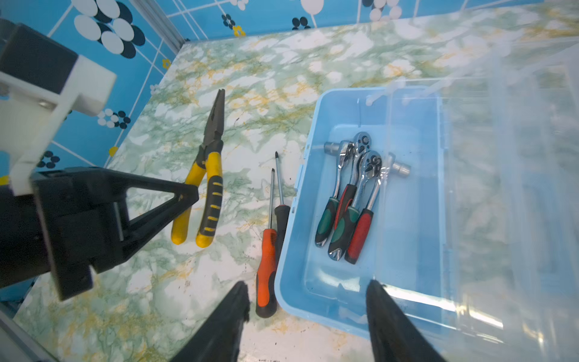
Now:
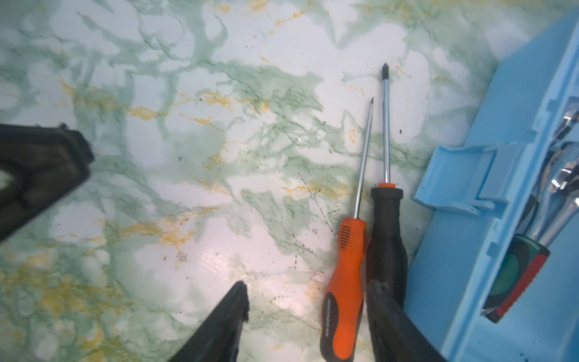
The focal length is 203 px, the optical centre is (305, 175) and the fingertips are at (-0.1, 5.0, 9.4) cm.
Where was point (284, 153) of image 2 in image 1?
[235, 209]
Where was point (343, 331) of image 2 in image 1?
[261, 289]
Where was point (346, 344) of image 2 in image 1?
[264, 297]
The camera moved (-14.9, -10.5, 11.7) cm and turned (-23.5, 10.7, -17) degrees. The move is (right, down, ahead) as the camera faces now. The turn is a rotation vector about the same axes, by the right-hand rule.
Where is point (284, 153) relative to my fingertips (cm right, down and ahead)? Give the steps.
In image 1: (235, 209)
Lens distortion: small
Without the rotation = (235, 209) rotated by (23.5, -10.7, 17) degrees = (191, 93)
Disparity in x = 191 − 284 = -93 px
Pixels from centre = 191 − 305 = -114 px
Depth = (focal length × move right − pixels from centre × move ahead) ÷ disparity = (203 × (-14.9) − (-114) × 11.7) ÷ (-93) = (-3024.7 − (-1333.8)) ÷ (-93) = -1690.9 ÷ (-93) = 18.2 cm
Right of the camera = (x − centre x) × depth ÷ focal length = (284 − 305) × 18.2 ÷ 203 = -1.9 cm
Down from the camera = (y − centre y) × depth ÷ focal length = (153 − 175) × 18.2 ÷ 203 = -2.0 cm
From the fingertips = (right, down, depth) − fingertips = (-1.9, -2.0, 18.2) − (-0.1, 5.0, 9.4) = (-1.8, -7.0, 8.8) cm
Would closing now pinch that exact spot? no
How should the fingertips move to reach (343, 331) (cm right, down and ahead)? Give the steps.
In image 1: (261, 289)
Lens distortion: small
Without the rotation = (261, 289) rotated by (23.5, -10.7, 17) degrees = (208, 179)
Disparity in y = 179 − 331 = -152 px
Pixels from centre = 179 − 175 = 4 px
Depth = (focal length × move down − pixels from centre × move ahead) ÷ disparity = (203 × (-10.5) − 4 × 11.7) ÷ (-152) = (-2131.5 − 46.8) ÷ (-152) = -2178.3 ÷ (-152) = 14.3 cm
Right of the camera ≈ 2.6 cm
Down from the camera ≈ 10.3 cm
From the fingertips = (right, down, depth) − fingertips = (2.6, 10.3, 14.3) − (-0.1, 5.0, 9.4) = (2.7, 5.3, 4.9) cm
Would closing now pinch that exact spot? no
